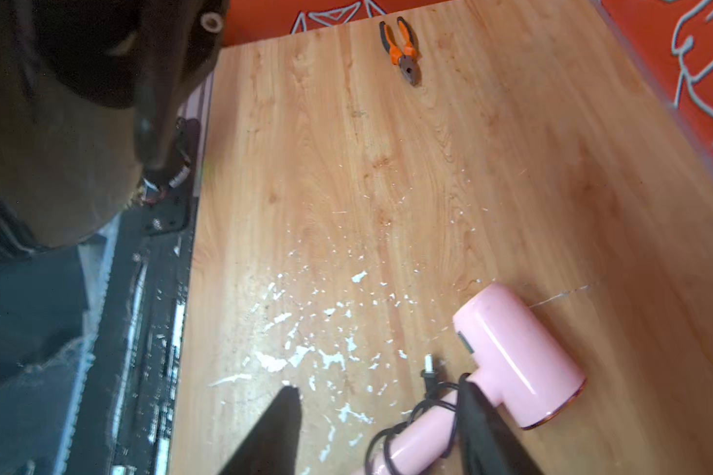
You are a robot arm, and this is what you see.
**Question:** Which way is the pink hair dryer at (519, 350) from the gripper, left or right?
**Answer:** right

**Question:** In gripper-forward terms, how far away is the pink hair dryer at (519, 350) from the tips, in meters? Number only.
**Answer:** 0.157

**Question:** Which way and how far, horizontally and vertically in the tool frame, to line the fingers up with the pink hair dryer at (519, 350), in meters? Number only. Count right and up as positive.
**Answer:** 0.127, -0.151

